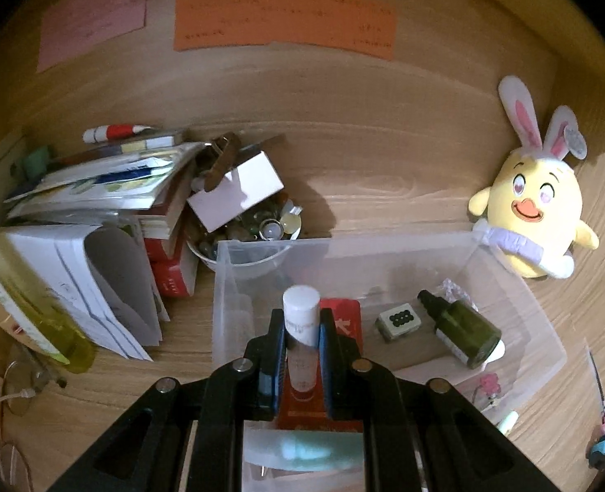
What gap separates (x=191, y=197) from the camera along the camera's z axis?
0.180m

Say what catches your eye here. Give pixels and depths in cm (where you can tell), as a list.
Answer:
- yellow-green bottle (40, 316)
- clear plastic bin (522, 316)
- dark green bottle (466, 335): 15.8 cm
- red packet (347, 316): 19.2 cm
- yellow plush chick (534, 217)
- small white-capped bottle (300, 316): 10.3 cm

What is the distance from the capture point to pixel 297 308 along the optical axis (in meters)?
0.103

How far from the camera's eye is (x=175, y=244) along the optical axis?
7.35 inches

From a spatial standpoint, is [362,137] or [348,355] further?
[362,137]

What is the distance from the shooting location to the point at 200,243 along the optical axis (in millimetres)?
204

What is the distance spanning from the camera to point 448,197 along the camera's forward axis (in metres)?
0.320

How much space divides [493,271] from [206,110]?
1.063ft

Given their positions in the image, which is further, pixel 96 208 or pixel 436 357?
pixel 436 357

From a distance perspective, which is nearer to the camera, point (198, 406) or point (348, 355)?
point (198, 406)

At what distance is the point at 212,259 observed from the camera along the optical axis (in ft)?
0.656

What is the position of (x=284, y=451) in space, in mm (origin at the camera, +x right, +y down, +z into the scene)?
(-9, 106, 98)

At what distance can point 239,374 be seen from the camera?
7.2cm

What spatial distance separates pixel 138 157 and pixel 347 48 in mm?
203

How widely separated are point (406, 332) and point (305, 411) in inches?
4.48

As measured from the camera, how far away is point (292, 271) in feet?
0.652

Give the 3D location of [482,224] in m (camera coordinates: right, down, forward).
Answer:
(0.251, -0.032, 0.287)

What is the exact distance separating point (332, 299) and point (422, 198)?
0.685 ft
